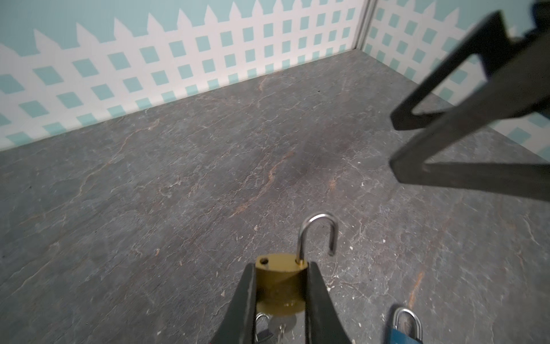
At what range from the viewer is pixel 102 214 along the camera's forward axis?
305 mm

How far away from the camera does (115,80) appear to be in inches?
16.82

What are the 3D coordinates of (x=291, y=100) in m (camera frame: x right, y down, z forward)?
(0.032, -0.155, 0.490)

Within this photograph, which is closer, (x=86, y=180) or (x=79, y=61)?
(x=86, y=180)

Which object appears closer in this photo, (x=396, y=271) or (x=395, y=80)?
(x=396, y=271)

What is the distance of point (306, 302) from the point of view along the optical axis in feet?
0.26

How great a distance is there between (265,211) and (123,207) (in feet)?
0.76

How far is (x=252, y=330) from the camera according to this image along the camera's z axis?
7.6cm

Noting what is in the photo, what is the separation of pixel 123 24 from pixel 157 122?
0.597 feet

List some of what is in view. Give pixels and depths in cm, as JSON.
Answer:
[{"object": "brass padlock", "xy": [279, 283], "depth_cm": 8.7}]

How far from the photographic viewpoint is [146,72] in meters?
0.45

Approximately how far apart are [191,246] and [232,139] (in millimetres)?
208

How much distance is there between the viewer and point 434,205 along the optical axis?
1.072 ft

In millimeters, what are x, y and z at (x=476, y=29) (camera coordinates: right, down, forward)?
(127, -81, 122)

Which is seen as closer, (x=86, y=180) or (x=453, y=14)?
(x=86, y=180)

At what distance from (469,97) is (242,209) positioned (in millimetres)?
288

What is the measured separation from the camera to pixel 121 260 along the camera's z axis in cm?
26.7

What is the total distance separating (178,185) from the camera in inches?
13.31
